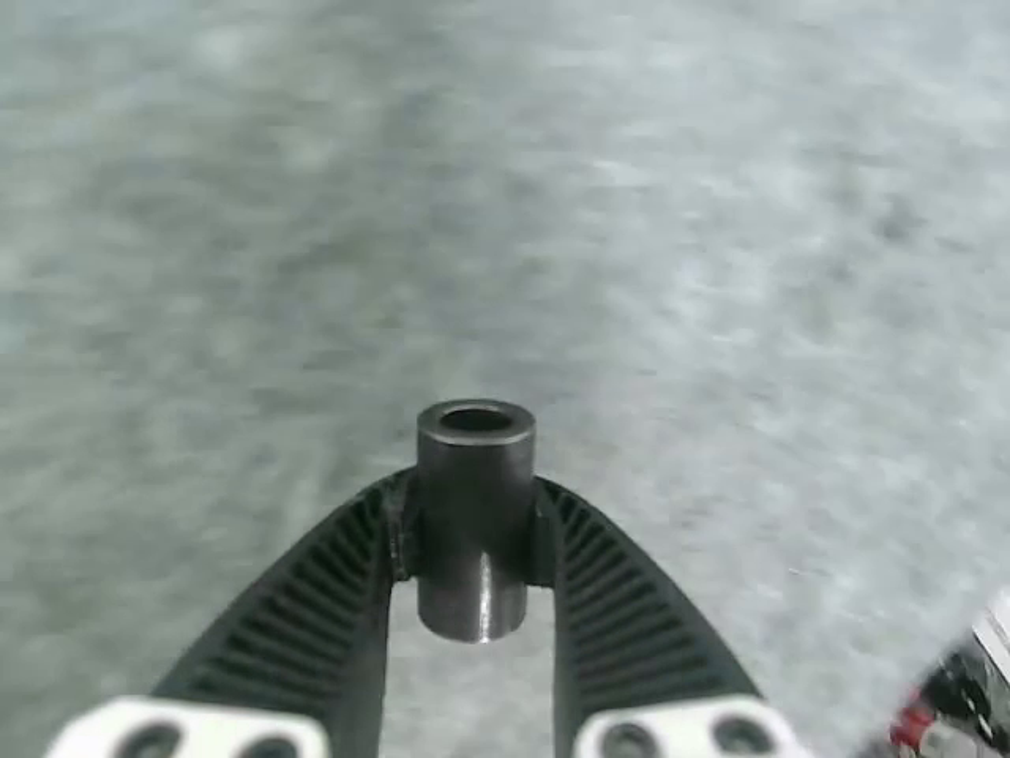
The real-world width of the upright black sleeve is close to 2.1 centimetres.
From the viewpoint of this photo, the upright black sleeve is 11.2 centimetres away.
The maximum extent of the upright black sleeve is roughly 4.1 centimetres.
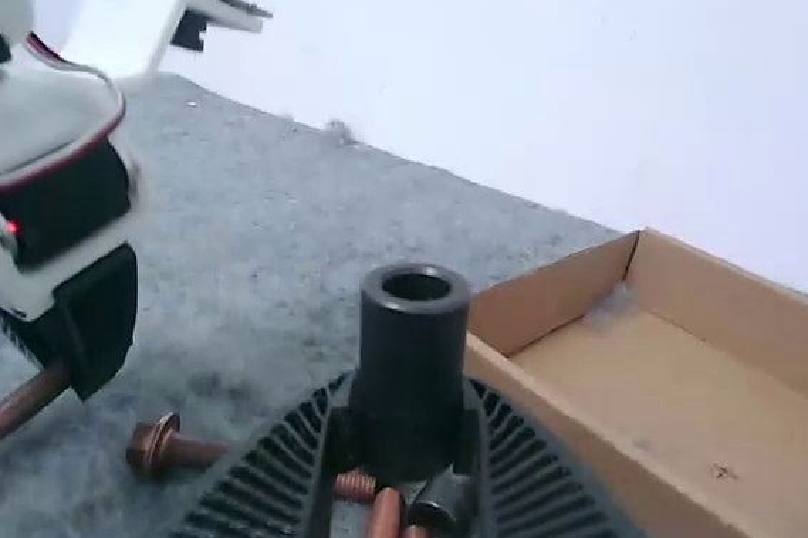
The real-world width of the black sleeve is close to 1.8 centimetres.
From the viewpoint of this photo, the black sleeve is 10.5 centimetres away.
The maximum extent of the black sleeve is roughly 3.9 centimetres.
